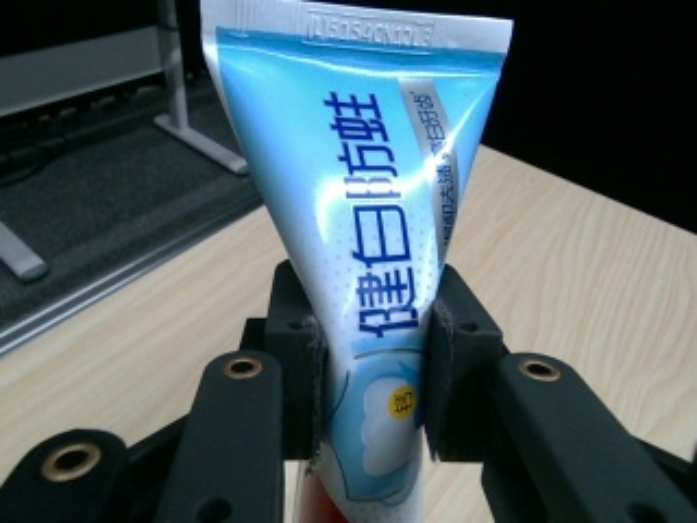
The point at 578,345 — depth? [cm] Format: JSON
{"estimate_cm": 36.7}

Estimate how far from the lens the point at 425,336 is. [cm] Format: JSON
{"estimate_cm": 8.7}

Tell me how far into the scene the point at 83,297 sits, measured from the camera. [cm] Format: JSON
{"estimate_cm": 119.8}

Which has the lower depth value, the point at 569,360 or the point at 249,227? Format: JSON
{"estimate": "point at 569,360"}

